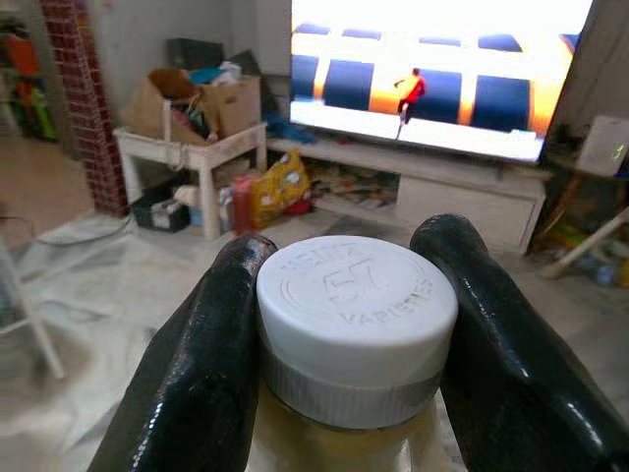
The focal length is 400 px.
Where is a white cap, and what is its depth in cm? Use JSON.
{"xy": [359, 312], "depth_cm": 6.4}
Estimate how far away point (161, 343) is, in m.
0.06
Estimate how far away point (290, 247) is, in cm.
8.2
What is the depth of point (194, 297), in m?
0.07
